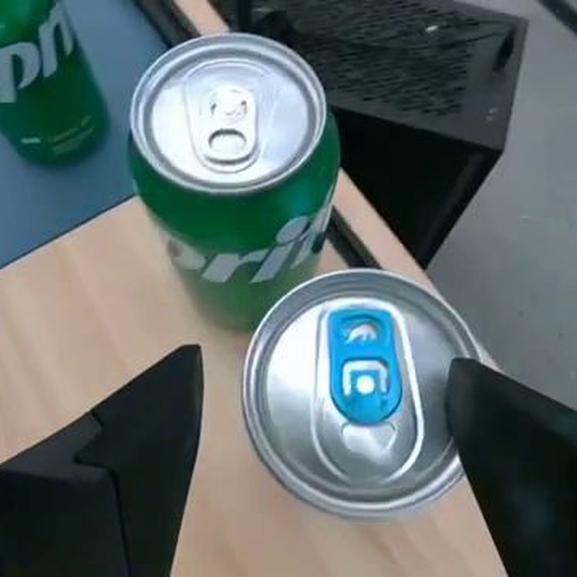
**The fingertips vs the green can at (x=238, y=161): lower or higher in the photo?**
The fingertips are lower in the photo.

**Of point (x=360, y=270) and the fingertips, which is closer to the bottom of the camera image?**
The fingertips are closer to the bottom edge than point (x=360, y=270).

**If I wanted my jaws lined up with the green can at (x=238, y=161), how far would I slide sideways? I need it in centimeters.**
Estimate: 2.6 cm to the left.

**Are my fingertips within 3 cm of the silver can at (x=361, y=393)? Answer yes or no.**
yes

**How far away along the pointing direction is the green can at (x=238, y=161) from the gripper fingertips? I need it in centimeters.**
Approximately 4.5 cm.

